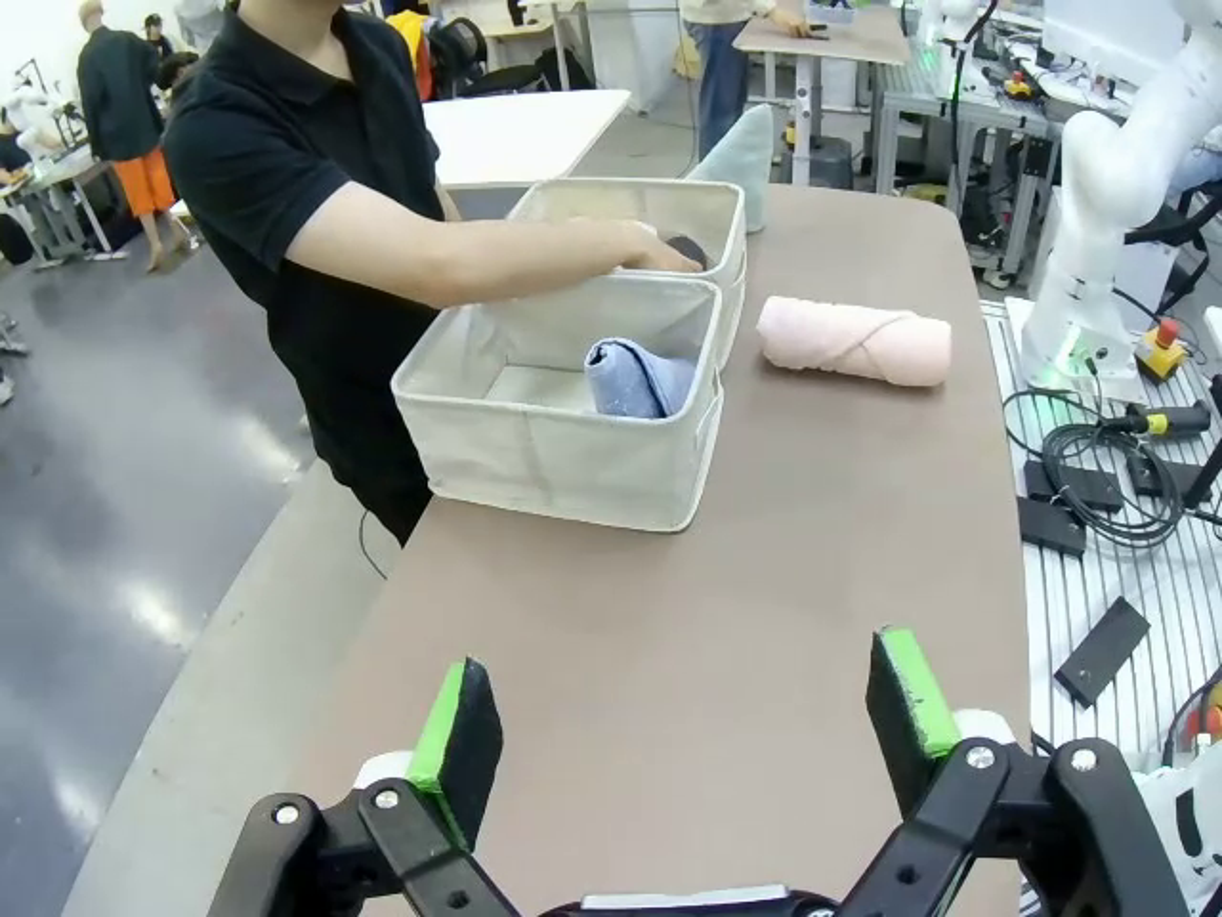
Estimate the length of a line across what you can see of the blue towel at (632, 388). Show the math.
Actual size ~ 5.8 cm
Edge pixels: (624, 415), (646, 349)
Size in the image = sqrt((646 - 624)**2 + (415 - 349)**2) = 70 px
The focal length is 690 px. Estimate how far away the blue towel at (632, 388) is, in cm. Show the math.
Distance = focal length * actual size / size in the image = 690 * 5.8 / 70 = 57.2 cm
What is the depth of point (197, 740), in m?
1.427
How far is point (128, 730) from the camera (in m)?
1.449
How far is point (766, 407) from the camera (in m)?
0.745
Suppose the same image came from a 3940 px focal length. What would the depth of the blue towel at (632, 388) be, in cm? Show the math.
Distance = focal length * actual size / size in the image = 3940 * 5.8 / 70 = 326.5 cm
